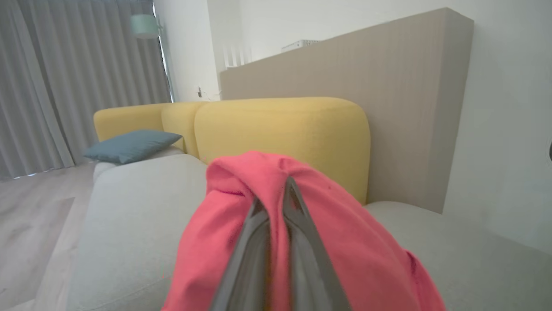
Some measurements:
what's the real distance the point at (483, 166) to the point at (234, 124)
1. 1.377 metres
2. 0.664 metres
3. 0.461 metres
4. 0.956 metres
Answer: 4.
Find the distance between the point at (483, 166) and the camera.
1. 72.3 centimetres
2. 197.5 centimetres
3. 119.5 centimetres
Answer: 1.
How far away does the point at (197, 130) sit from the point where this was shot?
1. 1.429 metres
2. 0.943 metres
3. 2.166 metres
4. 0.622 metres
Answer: 1.
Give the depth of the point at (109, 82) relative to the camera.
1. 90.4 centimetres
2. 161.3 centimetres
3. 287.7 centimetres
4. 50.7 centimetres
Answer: 3.
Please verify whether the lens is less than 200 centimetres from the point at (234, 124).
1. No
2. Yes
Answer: 2.
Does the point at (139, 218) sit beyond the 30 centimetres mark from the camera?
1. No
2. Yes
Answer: 2.
